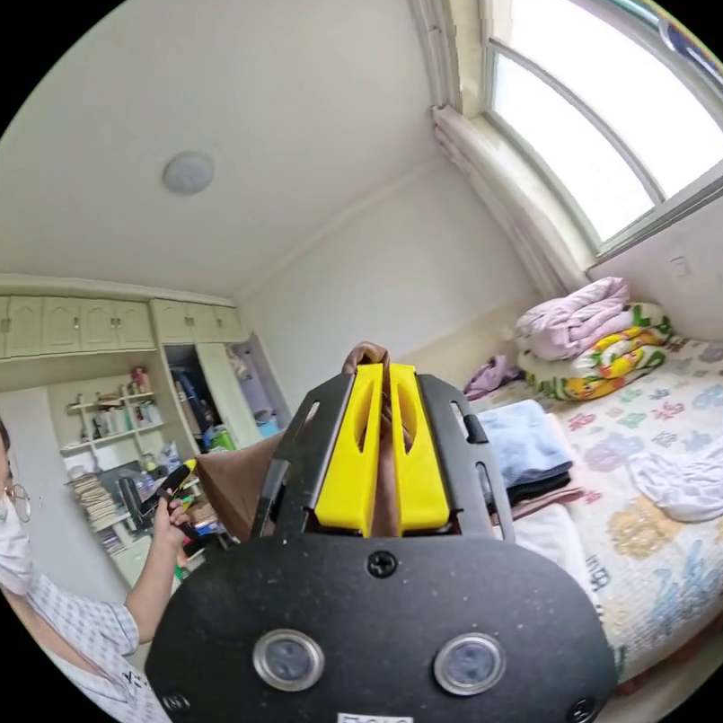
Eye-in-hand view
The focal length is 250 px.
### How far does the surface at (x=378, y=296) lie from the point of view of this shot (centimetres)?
Roughly 283 cm.

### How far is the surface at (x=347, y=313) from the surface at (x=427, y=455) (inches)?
Roughly 117 in.

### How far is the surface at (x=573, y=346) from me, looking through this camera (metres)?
Roughly 0.96 m.

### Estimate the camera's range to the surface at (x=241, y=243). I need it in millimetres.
Roughly 2634 mm.

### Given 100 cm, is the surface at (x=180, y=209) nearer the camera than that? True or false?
False.

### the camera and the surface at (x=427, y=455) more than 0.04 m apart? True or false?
True.

